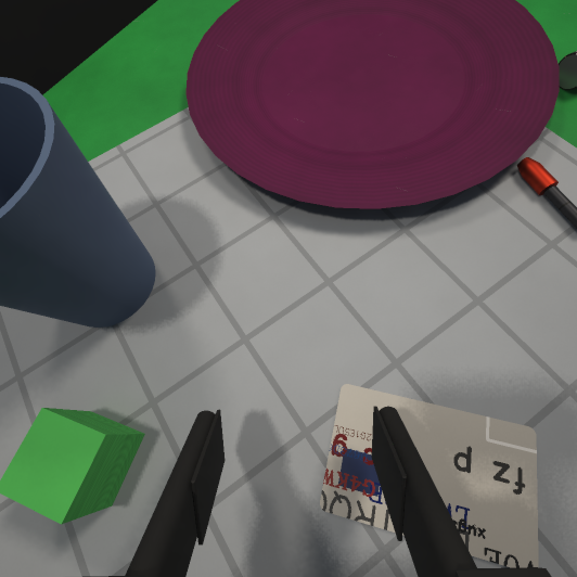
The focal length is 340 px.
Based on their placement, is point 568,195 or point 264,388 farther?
point 568,195

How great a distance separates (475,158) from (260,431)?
18.7 centimetres

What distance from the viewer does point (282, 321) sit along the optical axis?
176mm

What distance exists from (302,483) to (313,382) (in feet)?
0.143

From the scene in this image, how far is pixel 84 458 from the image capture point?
13.0 cm

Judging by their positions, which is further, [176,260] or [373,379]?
[176,260]

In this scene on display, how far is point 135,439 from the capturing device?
0.505ft

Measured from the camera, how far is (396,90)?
0.228 m

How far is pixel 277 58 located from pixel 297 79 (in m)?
0.030

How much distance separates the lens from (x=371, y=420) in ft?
0.502

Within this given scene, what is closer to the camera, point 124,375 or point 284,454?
point 284,454

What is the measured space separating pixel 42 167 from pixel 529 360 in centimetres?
20.9

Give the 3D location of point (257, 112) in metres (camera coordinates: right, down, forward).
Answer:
(-0.021, -0.119, 0.229)

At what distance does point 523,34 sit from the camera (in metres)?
0.224

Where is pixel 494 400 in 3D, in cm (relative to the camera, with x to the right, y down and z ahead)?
(9.4, 5.2, 15.2)

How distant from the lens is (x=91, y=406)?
6.65 inches

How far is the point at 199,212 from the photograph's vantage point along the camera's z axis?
0.210 metres
